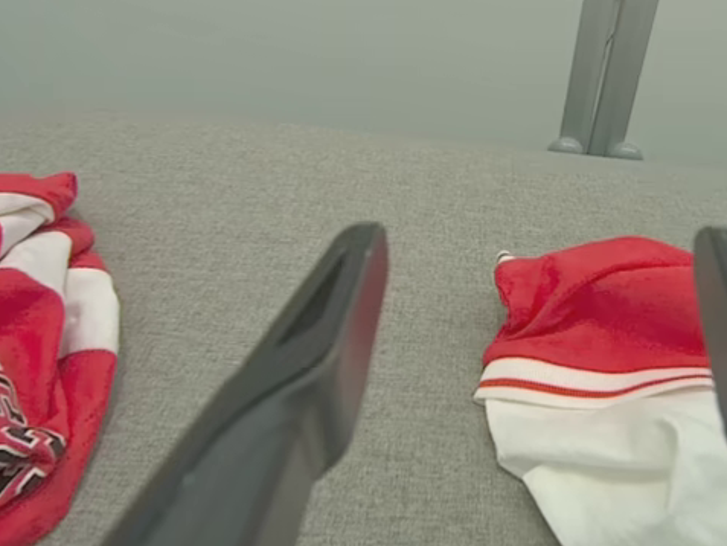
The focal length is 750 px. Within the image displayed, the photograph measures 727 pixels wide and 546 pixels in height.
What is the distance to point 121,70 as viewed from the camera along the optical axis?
0.786m

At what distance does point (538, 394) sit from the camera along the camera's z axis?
0.255 meters

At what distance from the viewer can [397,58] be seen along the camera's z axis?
0.744 m

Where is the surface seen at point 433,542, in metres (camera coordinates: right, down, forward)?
(0.021, 0.079, 0.226)

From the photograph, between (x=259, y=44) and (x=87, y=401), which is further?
(x=259, y=44)

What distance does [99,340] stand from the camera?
27.3 cm

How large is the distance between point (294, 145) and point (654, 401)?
28.0 cm

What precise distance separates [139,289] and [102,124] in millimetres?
180

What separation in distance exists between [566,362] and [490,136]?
0.550 metres

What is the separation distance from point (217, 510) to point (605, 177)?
388 millimetres

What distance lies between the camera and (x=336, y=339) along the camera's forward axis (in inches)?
3.35

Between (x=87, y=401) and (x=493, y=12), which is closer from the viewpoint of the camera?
(x=87, y=401)

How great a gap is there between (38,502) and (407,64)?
59.8cm

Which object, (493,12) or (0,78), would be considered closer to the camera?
(493,12)

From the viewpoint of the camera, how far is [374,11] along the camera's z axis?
72.0 centimetres

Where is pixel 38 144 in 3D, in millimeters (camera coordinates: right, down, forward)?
(-172, -71, 436)

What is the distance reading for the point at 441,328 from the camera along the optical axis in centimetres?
29.8

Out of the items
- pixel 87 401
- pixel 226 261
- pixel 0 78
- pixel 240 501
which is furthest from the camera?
pixel 0 78

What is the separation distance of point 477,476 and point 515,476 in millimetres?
12

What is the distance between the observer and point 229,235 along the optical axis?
352mm

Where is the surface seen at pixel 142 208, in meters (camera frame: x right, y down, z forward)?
(-0.101, -0.031, 0.374)

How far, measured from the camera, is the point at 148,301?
1.028 feet

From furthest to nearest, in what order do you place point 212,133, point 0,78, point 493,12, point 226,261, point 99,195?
point 0,78 → point 493,12 → point 212,133 → point 99,195 → point 226,261
